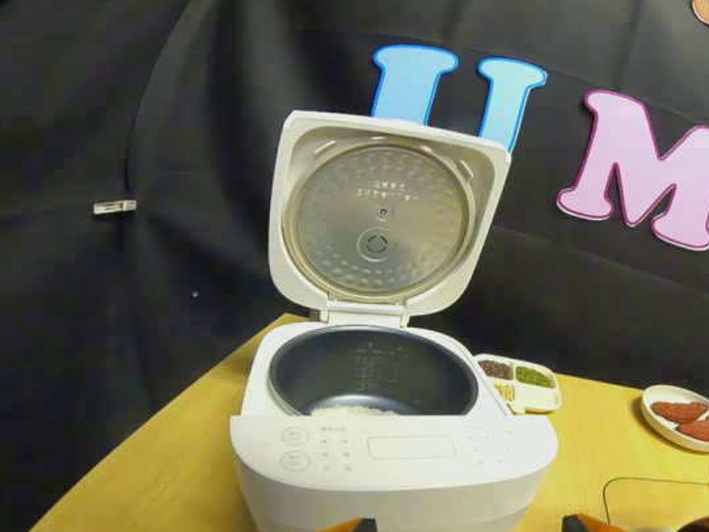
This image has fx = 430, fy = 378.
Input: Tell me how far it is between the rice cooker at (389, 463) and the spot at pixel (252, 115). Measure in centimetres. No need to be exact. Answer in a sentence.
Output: I get 84 centimeters.
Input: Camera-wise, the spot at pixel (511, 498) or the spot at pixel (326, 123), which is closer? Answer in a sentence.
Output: The spot at pixel (511, 498) is nearer.
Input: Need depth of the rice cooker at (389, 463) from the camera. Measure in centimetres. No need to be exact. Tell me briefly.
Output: Roughly 22 centimeters from the viewpoint.
